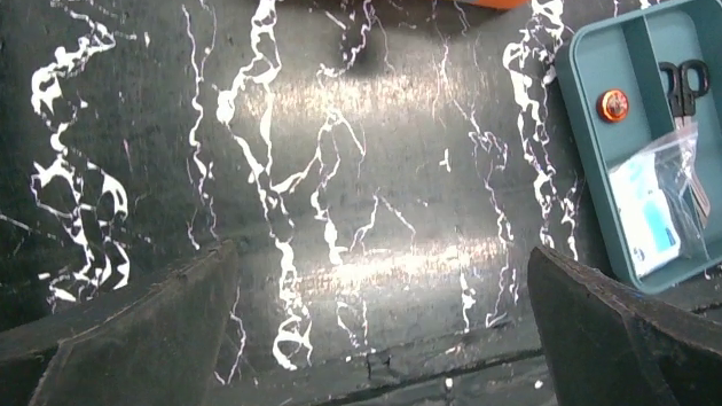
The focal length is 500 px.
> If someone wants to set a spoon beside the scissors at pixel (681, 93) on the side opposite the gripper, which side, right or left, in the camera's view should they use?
right
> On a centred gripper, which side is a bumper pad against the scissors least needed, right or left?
left
